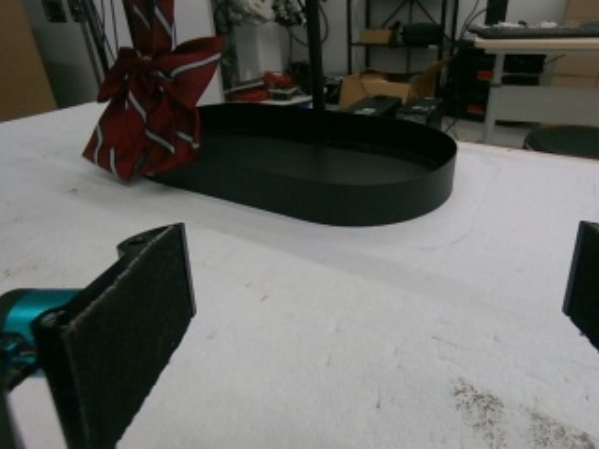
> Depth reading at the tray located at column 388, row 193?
Roughly 24.7cm from the viewpoint.
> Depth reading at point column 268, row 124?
Roughly 44.1cm from the viewpoint.
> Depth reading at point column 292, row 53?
Roughly 319.6cm from the viewpoint.
